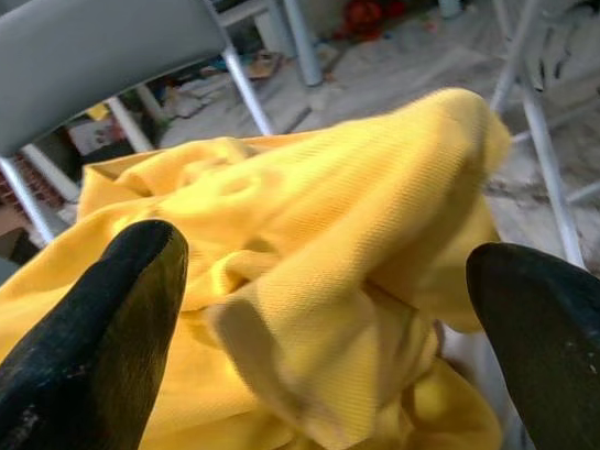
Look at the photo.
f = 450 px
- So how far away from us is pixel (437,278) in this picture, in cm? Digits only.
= 11.7
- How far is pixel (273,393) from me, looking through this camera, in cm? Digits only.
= 10.8
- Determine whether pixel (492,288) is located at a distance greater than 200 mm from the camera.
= nope
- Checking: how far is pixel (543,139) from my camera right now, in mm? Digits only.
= 813
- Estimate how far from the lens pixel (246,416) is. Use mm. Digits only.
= 130
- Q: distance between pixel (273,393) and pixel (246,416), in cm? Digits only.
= 2.8
